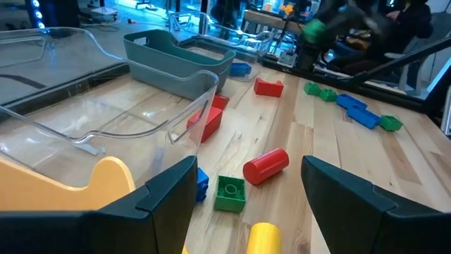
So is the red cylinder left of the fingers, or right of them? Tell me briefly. Right for the red cylinder.
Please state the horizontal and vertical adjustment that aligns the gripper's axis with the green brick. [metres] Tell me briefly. The offset is 0.007 meters to the left and 0.090 meters down.
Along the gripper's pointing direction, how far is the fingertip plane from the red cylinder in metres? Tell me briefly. Around 0.154 meters forward.
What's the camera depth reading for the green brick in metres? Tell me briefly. It's about 0.241 meters away.
